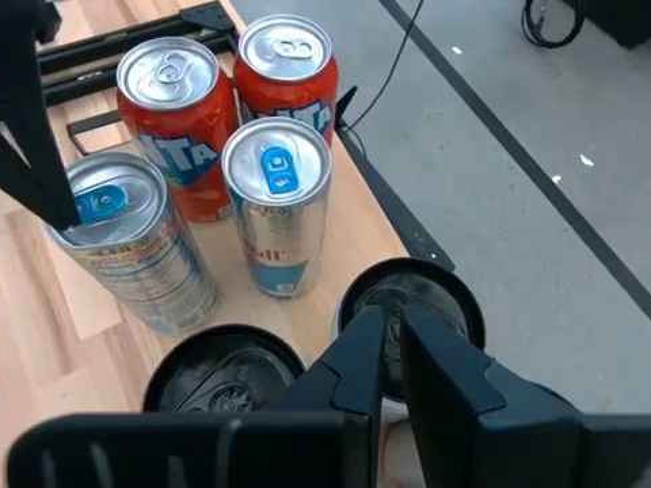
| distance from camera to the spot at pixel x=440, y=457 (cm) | 7.9 |
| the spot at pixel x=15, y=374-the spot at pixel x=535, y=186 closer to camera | spot at pixel x=15, y=374 |
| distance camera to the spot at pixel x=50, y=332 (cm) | 44.9 |
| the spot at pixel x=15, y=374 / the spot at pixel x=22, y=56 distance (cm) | 38.8 |
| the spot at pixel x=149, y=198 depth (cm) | 19.9 |
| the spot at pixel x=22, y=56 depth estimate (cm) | 14.9 |
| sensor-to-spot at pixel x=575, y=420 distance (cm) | 3.8 |
